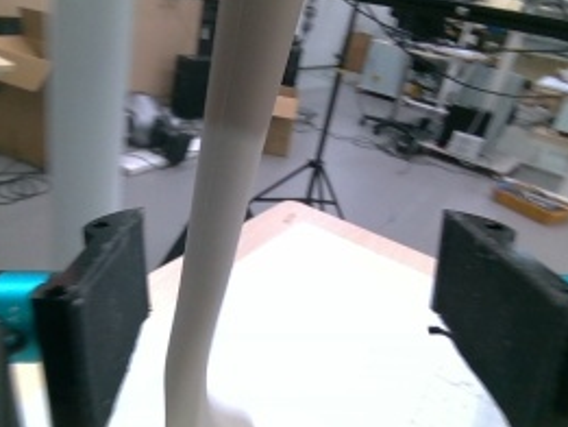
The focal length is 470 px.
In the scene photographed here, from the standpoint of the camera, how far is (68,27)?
104mm

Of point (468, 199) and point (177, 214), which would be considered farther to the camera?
point (468, 199)

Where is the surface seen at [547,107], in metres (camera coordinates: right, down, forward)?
(2.144, -0.864, 4.047)

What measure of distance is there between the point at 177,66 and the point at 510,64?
237.1 centimetres

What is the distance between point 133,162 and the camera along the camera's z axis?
2.317 meters

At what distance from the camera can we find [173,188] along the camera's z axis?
2235 mm

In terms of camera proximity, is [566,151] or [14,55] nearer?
[14,55]

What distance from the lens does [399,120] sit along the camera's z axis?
13.590ft

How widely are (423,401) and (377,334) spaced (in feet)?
0.314

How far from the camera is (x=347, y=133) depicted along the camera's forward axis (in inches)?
148.66

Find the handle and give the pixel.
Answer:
(236, 123)

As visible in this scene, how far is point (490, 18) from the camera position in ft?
3.636

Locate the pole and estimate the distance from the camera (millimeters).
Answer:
(90,90), 109 millimeters

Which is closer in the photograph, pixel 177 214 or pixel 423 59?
pixel 177 214

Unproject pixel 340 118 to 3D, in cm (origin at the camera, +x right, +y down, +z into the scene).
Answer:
(47.9, -82.0, 416.4)

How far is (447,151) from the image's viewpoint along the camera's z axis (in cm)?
357.4

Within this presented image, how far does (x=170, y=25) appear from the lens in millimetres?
3059

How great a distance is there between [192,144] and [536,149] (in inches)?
113.21

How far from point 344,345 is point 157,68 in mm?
2933
